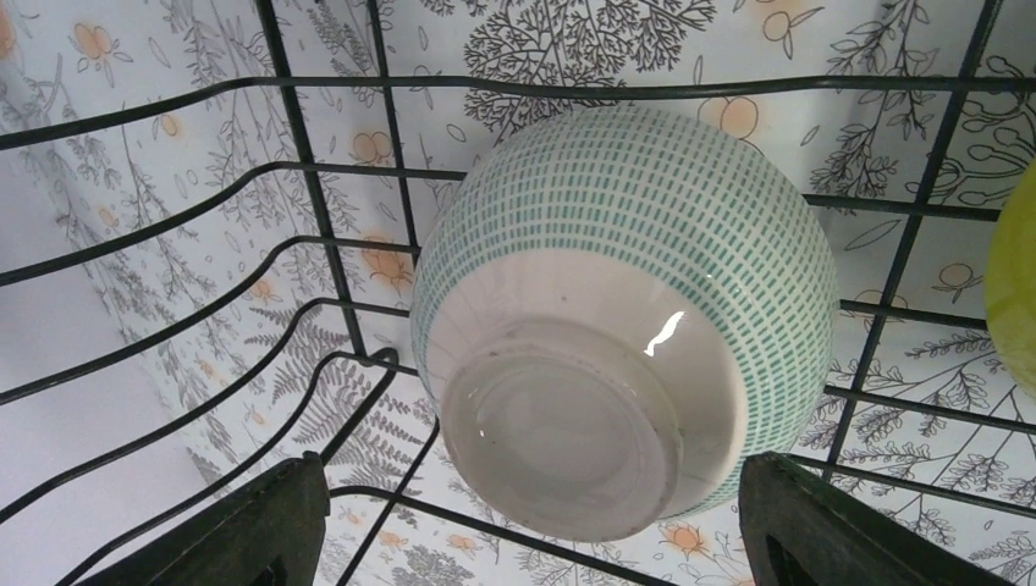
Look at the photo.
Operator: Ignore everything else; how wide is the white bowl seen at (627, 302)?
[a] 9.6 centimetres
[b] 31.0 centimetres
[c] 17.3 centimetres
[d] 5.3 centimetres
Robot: [a]
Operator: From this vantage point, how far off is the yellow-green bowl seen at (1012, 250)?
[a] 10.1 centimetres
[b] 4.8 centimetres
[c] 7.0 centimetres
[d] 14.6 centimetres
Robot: [a]
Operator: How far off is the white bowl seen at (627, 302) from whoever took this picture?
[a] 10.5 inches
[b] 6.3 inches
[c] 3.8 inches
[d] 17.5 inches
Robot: [c]
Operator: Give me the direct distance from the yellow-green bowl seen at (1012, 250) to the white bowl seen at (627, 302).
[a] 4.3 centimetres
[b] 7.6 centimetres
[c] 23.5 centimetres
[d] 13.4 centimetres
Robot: [b]
